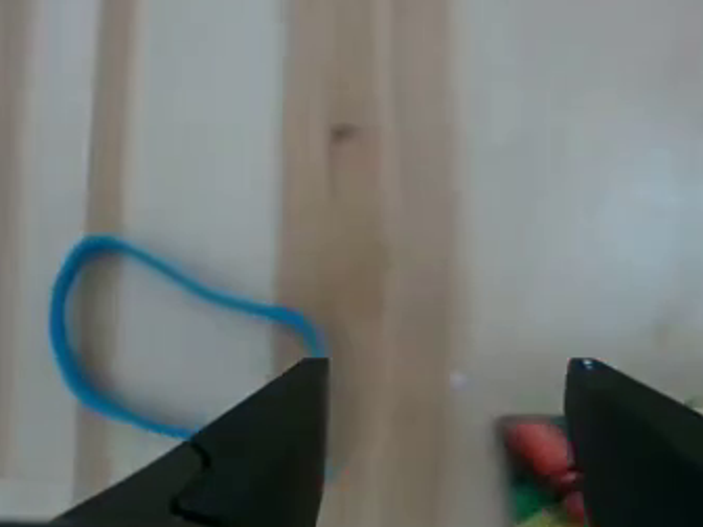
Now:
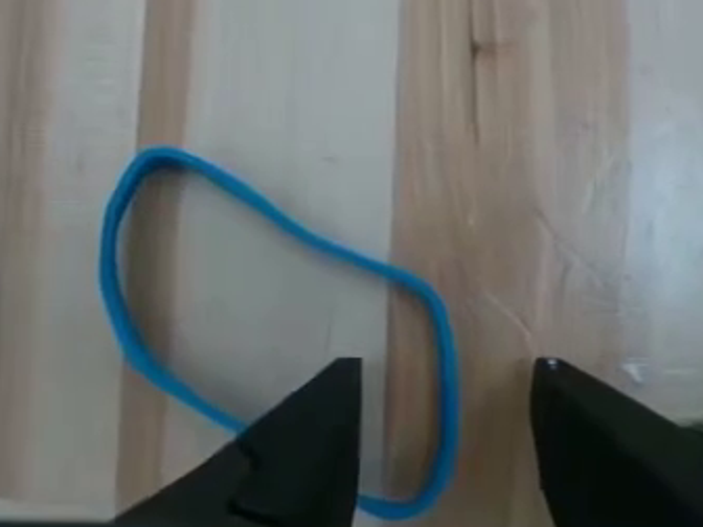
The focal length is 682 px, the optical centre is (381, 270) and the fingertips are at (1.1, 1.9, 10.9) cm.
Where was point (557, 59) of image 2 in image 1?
[400, 141]
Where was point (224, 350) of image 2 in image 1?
[152, 382]
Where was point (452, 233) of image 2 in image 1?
[323, 281]
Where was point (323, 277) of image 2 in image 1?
[224, 321]
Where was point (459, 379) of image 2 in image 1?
[329, 392]
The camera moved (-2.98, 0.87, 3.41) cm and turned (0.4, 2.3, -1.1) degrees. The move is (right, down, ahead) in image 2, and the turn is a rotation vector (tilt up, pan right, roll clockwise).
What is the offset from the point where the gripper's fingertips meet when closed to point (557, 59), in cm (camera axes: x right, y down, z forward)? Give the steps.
Same point in image 1: (400, 141)
Lens distortion: small
With the camera's turn undone = (400, 141) rotated by (-0.4, -2.3, 1.1) degrees = (375, 146)
Parallax in x = 375 - 557 = -182 px
Pixels from centre = 375 - 381 = -6 px
Depth = (focal length × move right - pixels from centre × move ahead) / parallax = (682 × (-2.98) - (-6) × 3.41) / (-182) = (-2032.36 - (-20.46)) / (-182) = -2011.9 / (-182) = 11.1 cm
Right of the camera = (x - centre x) × depth / focal length = (557 - 381) × 11.1 / 682 = 2.9 cm
Down from the camera = (y - centre y) × depth / focal length = (59 - 270) × 11.1 / 682 = -3.4 cm
Offset = (right, down, depth) - fingertips = (2.9, -3.4, 11.1) - (1.1, 1.9, 10.9) = (1.8, -5.3, 0.2) cm
Between the fingers? no
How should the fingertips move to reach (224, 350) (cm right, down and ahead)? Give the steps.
Same point in image 1: (152, 382)
Lens distortion: small
With the camera's turn undone = (152, 382) rotated by (-0.4, -2.3, 1.1) degrees = (119, 384)
Parallax in x = 119 - 224 = -105 px
Pixels from centre = 119 - 381 = -262 px
Depth = (focal length × move right - pixels from centre × move ahead) / parallax = (682 × (-2.98) - (-262) × 3.41) / (-105) = (-2032.36 - (-893.42)) / (-105) = -1138.94 / (-105) = 10.8 cm
Right of the camera = (x - centre x) × depth / focal length = (224 - 381) × 10.8 / 682 = -2.5 cm
Down from the camera = (y - centre y) × depth / focal length = (350 - 270) × 10.8 / 682 = 1.3 cm
Offset = (right, down, depth) - fingertips = (-2.5, 1.3, 10.8) - (1.1, 1.9, 10.9) = (-3.6, -0.6, -0.1) cm
Between the fingers? maybe
